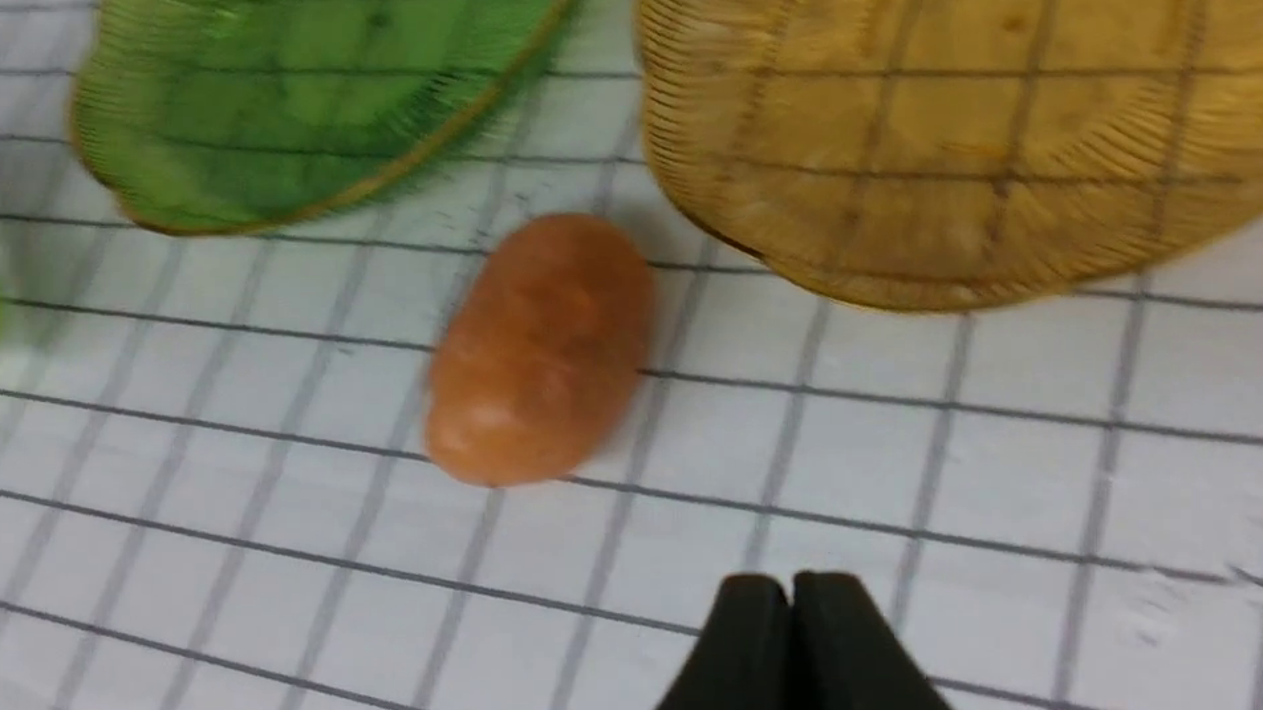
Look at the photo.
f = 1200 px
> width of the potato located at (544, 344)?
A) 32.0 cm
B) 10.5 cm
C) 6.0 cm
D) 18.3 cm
C
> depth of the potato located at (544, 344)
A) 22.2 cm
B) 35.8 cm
B
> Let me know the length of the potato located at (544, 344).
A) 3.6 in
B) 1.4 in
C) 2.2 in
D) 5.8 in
A
